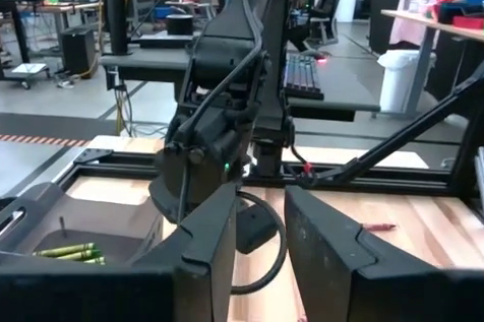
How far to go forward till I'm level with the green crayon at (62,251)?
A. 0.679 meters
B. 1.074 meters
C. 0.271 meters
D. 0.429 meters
C. 0.271 meters
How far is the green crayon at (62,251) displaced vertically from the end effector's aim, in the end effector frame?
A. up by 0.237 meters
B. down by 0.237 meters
B. down by 0.237 meters
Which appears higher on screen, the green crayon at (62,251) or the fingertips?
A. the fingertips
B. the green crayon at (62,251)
A. the fingertips
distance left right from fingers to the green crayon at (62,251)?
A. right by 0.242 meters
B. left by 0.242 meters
B. left by 0.242 meters
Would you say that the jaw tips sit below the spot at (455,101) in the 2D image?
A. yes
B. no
A. yes
